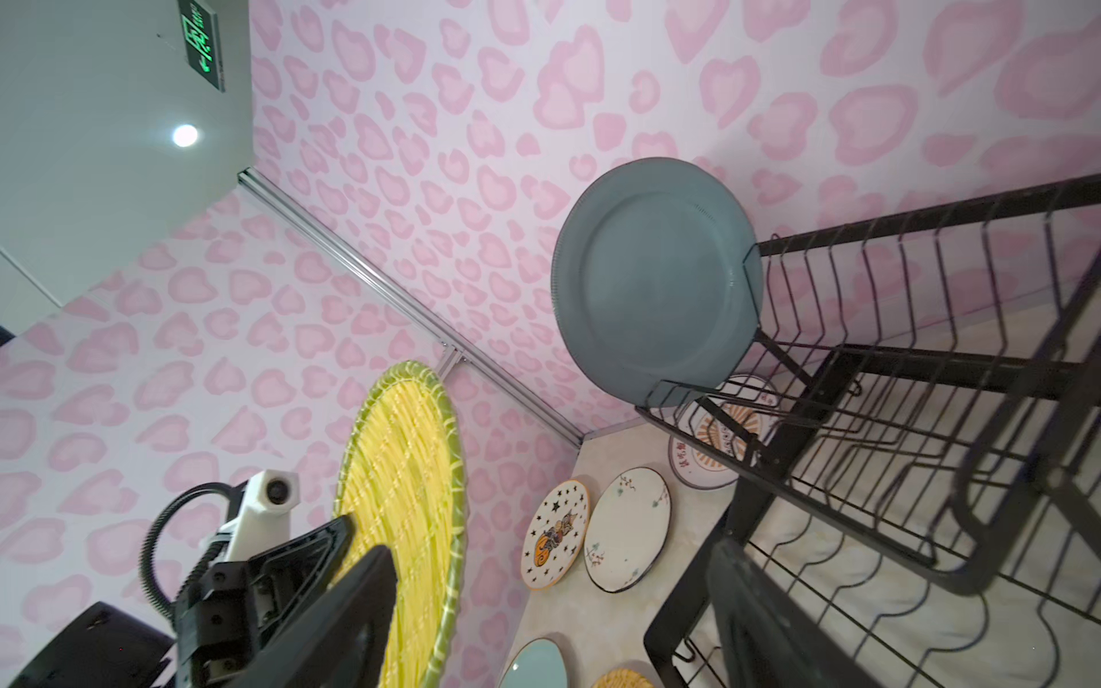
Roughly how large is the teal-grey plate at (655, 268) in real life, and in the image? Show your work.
Actual span ≈ 21.7 cm
Opposite edges: (627, 164), (685, 399)
Span in the image = √((685 − 627)² + (399 − 164)²) = 242 px
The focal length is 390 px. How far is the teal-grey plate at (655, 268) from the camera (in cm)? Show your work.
Depth = focal length × actual span ÷ span in the image = 390 × 21.7 ÷ 242 = 35.0 cm
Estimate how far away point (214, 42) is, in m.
1.527
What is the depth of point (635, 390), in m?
0.374
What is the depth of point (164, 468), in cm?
63.0
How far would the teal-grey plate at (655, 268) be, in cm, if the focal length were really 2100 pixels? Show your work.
Depth = focal length × actual span ÷ span in the image = 2100 × 21.7 ÷ 242 = 188.3 cm
